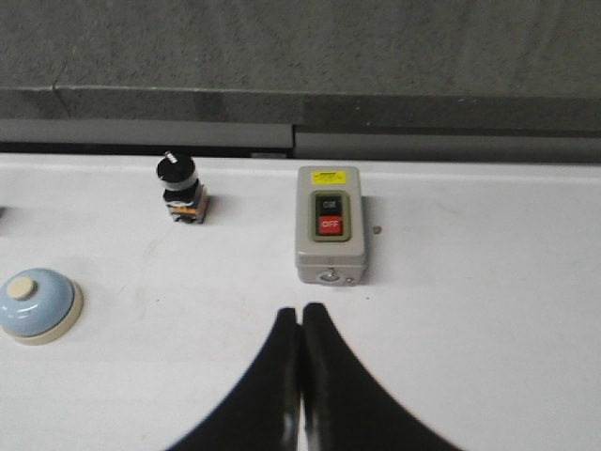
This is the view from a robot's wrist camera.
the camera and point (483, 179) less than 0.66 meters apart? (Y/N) Y
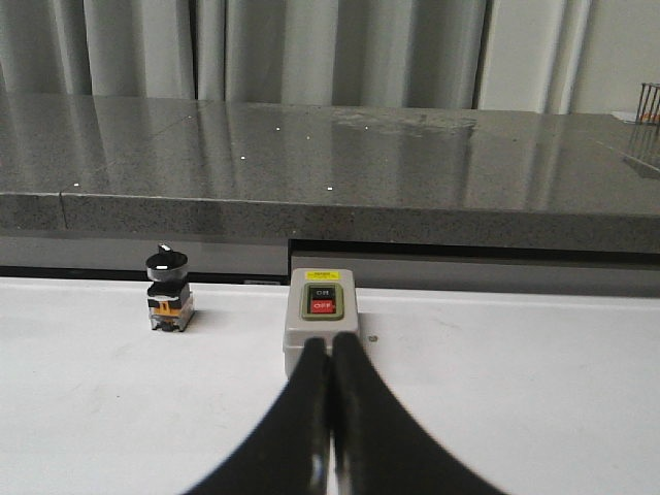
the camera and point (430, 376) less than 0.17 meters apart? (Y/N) N
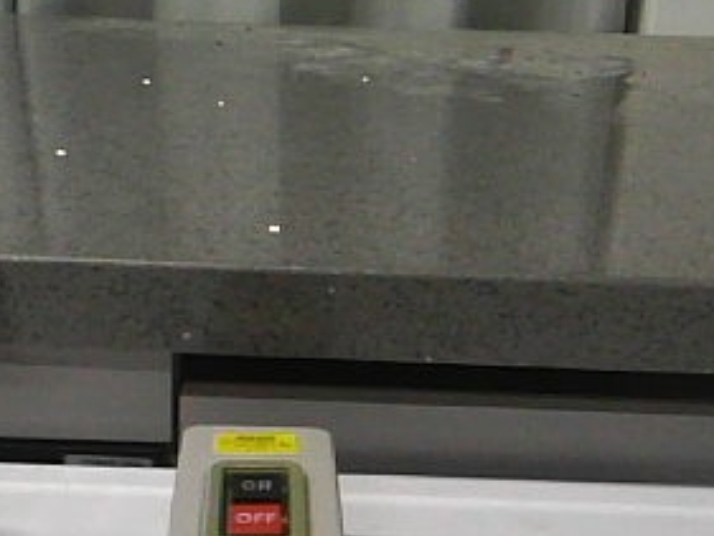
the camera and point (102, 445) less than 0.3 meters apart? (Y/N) N
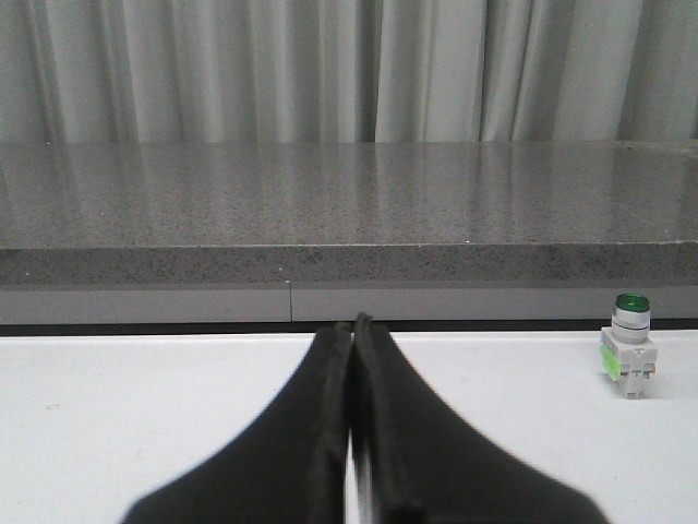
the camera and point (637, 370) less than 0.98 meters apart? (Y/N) Y
